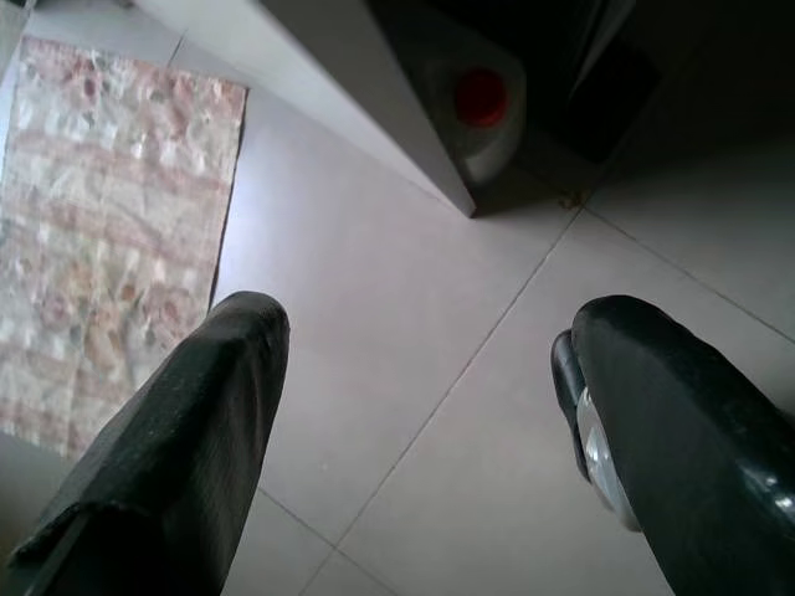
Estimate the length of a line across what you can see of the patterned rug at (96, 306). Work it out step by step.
Physical span ≈ 62.4 cm
Edges: (73, 457), (135, 61)
Apparent span = √((135 - 73)² + (457 - 61)²) = 401 px
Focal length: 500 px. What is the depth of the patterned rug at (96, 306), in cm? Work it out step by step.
Depth = focal length · physical span / apparent span = 500 · 62.4 / 401 = 77.8 cm
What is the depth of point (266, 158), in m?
0.69
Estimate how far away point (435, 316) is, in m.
0.66
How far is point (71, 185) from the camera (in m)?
0.76
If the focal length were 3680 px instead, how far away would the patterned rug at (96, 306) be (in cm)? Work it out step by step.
Depth = focal length · physical span / apparent span = 3680 · 62.4 / 401 = 572.6 cm
